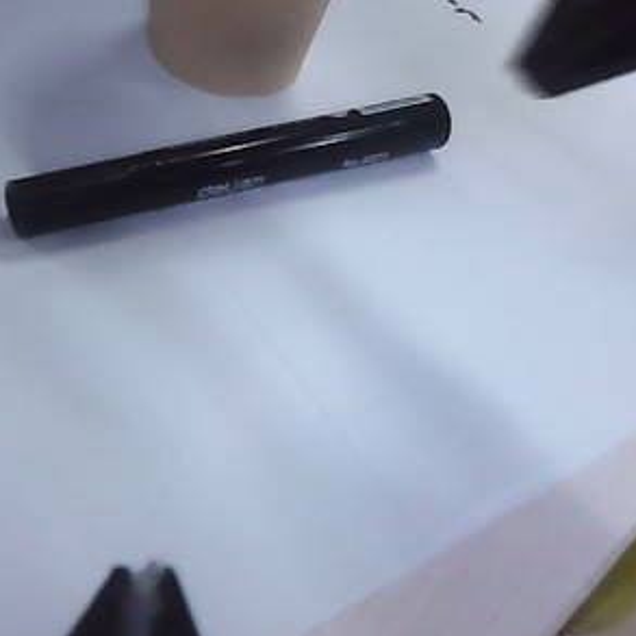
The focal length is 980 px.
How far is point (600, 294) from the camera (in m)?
0.28
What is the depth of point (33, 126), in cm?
28.2
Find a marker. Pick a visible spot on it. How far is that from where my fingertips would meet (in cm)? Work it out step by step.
Where the fingertips would meet: pixel (147, 601), depth ≈ 9.5 cm
Marker: pixel (222, 166), depth ≈ 26.8 cm
Ahead = object depth − fingertip depth = 26.8 − 9.5 = 17.3 cm
Right of the fingertips ≈ 0.3 cm
Down from the fingertips ≈ -4.9 cm
Distance = √(ahead² + right² + down²) = √(17.3² + 0.3² + (-4.9)²) = 18.0 cm
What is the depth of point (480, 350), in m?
0.26
